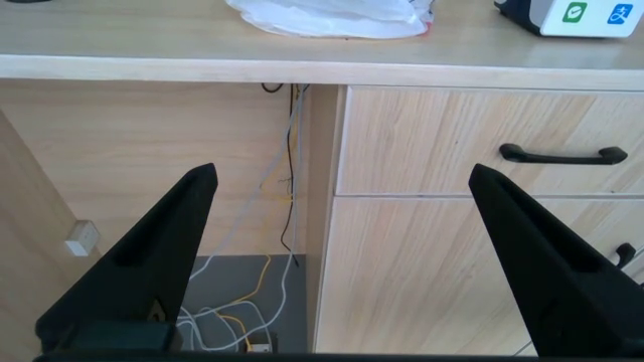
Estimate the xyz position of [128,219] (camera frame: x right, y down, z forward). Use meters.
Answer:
(-0.613, 0.104, 1.051)

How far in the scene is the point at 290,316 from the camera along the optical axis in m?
1.052

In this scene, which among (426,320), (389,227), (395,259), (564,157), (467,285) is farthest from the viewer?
(426,320)

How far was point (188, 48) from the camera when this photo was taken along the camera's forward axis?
26.7 centimetres

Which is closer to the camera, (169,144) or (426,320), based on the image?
(426,320)

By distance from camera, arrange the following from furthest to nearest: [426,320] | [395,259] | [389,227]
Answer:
[426,320] → [395,259] → [389,227]

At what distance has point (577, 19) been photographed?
316 millimetres

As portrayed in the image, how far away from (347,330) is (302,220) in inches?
19.38

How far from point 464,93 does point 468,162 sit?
8.2 cm

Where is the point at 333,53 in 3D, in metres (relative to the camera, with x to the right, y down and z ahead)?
(0.009, -0.108, 0.270)

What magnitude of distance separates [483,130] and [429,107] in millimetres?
64

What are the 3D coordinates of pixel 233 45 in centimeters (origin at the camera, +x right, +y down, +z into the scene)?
(-7.3, -11.7, 27.4)

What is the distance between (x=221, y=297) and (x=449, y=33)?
1.025 m

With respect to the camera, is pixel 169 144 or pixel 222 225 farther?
pixel 222 225

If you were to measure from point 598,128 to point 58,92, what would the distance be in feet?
3.255

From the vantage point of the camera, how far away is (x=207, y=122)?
82.9 cm

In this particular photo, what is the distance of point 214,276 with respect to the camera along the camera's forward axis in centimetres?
113.5

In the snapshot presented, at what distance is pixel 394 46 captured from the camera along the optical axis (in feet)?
0.948

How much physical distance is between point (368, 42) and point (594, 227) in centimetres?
38.1

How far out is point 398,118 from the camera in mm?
298

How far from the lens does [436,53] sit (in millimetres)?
283

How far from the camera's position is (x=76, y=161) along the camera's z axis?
2.924 ft

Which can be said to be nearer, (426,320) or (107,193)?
(426,320)
